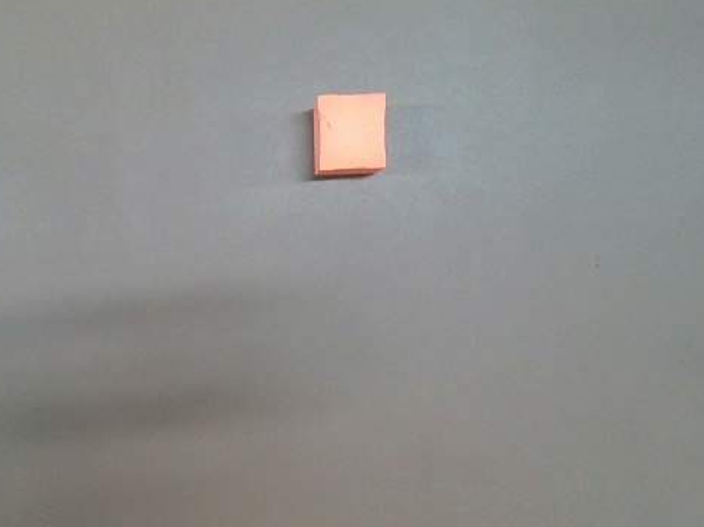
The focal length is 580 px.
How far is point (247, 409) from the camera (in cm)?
61.4
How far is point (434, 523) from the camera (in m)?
0.64
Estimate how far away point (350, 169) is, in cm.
52.7
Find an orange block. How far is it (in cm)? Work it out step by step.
Location: (347, 120)
Edge pixels: (348, 95), (350, 174)
Apparent span = sqrt((350 - 348)**2 + (174 - 95)**2) = 79 px
True span ~ 6.7 cm
Distance from the camera = focal length * true span / apparent span = 580 * 6.7 / 79 = 49.2 cm
